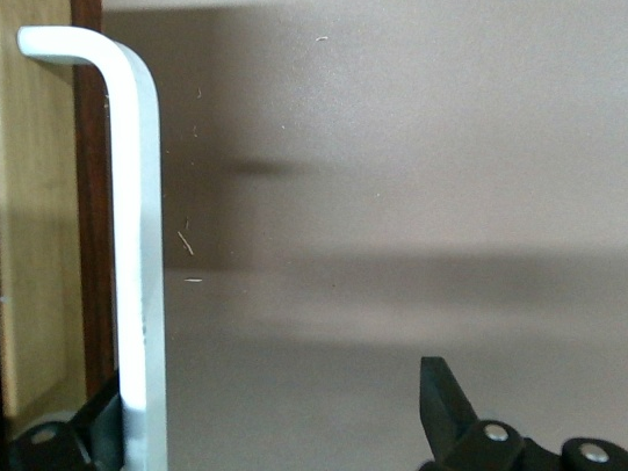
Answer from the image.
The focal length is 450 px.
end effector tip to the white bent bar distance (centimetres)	13
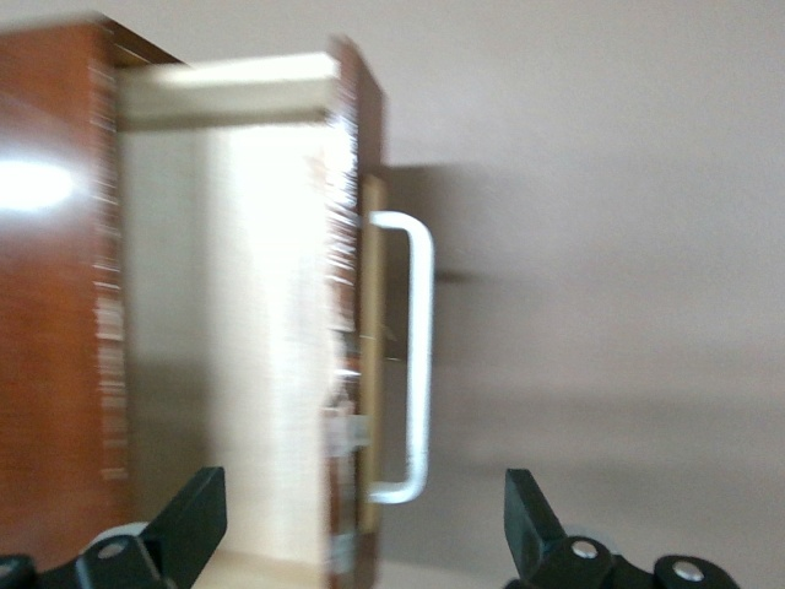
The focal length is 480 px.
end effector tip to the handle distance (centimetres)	11
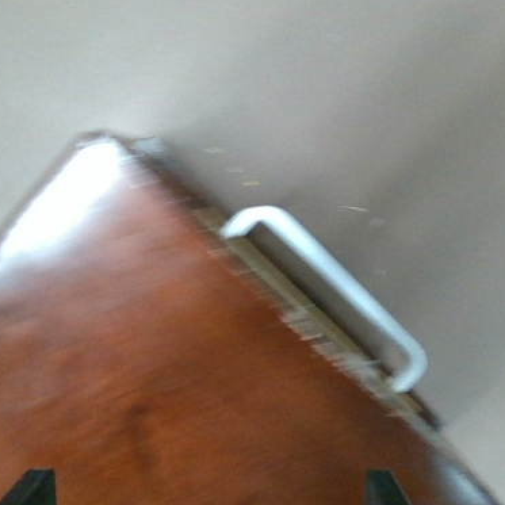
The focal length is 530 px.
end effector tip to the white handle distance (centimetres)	20
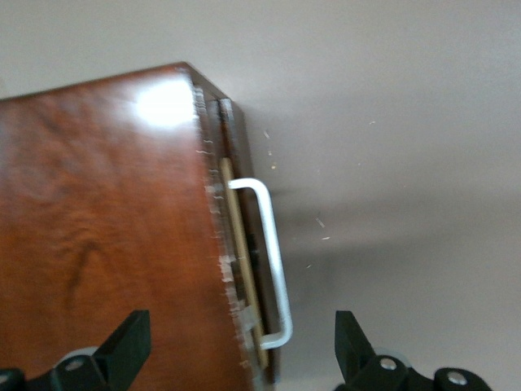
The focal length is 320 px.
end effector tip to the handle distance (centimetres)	16
